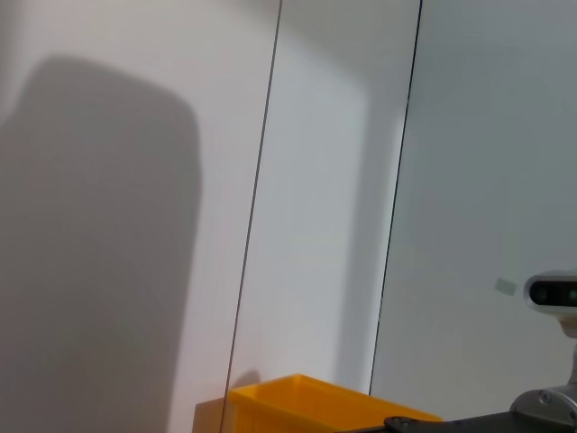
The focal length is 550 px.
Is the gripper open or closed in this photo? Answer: It cannot be determined.
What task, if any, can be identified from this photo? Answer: No specific task can be identified from this view.
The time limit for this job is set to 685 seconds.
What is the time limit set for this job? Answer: 685 seconds
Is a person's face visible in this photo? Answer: No, none is visible.
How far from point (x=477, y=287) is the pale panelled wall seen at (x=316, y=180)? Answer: ~34.5 cm
